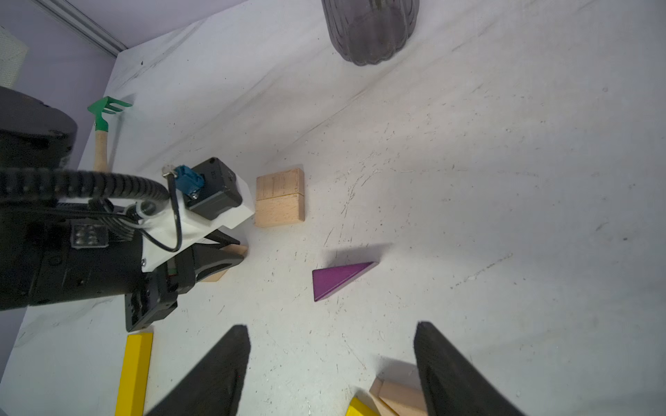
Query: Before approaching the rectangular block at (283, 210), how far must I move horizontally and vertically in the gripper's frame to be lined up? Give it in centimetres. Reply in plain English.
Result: The alignment correction needed for the rectangular block at (283, 210) in the end effector's frame is 5.5 cm left and 3.8 cm down.
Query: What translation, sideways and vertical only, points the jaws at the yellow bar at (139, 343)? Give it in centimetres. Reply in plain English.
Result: 24.8 cm left and 19.8 cm down to line up with the yellow bar at (139, 343).
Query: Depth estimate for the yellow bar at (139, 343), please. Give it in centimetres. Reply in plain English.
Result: It's roughly 30.4 cm from the lens.
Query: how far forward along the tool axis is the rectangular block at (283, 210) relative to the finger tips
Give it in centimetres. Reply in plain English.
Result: 17.6 cm or so.
